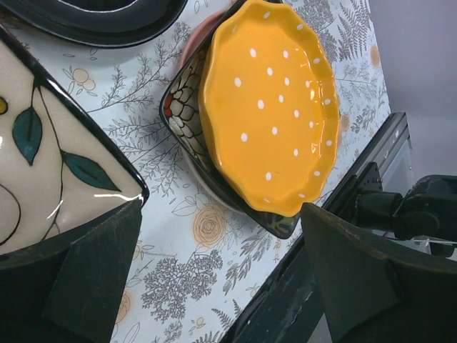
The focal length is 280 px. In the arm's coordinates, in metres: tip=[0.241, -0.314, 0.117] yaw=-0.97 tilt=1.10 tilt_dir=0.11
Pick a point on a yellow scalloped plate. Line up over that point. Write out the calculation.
Yellow scalloped plate: at (270, 116)
Going straight down, the gripper lands at: (138, 199)
Offset right in the picture ≈ 0.109 m
Offset up in the picture ≈ 0.077 m
Picture right, in the arm's axes = (cos(yaw), sin(yaw)) = (cos(-0.97), sin(-0.97)) = (0.565, -0.825)
Picture up, in the arm's axes = (-sin(yaw), cos(yaw)) = (0.825, 0.565)
Move = offset right × picture right + offset up × picture up = 0.109 × (0.565, -0.825) + 0.077 × (0.825, 0.565) = (0.125, -0.046) m
Target = tip + move = (0.241, -0.314) + (0.125, -0.046) = (0.366, -0.360) m
Length of the move = √(0.125² + (-0.046)²) = 0.133 m
Lined up before the move (within 0.02 m)? 0.133 ≥ 0.02, so no
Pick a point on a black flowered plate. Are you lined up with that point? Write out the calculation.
Black flowered plate: at (178, 107)
Going straight down, the gripper lands at: (138, 199)
Offset right in the picture ≈ 0.016 m
Offset up in the picture ≈ 0.071 m
Picture right, in the arm's axes = (cos(yaw), sin(yaw)) = (cos(-0.97), sin(-0.97)) = (0.565, -0.825)
Picture up, in the arm's axes = (-sin(yaw), cos(yaw)) = (0.825, 0.565)
Move = offset right × picture right + offset up × picture up = 0.016 × (0.565, -0.825) + 0.071 × (0.825, 0.565) = (0.068, 0.027) m
Target = tip + move = (0.241, -0.314) + (0.068, 0.027) = (0.309, -0.287) m
Length of the move = √(0.068² + 0.027²) = 0.073 m
Lined up (within 0.02 m)? 0.073 ≥ 0.02, so no
